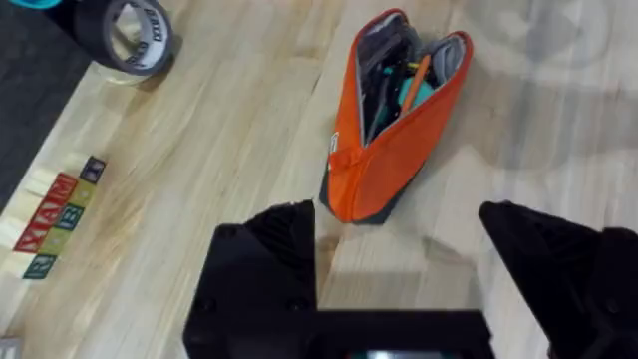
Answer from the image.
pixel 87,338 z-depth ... 0.389 meters
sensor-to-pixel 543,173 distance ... 0.388 meters
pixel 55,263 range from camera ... 0.419 meters
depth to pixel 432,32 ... 0.458 meters
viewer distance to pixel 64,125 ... 0.477 meters
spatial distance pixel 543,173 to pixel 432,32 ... 0.215 meters
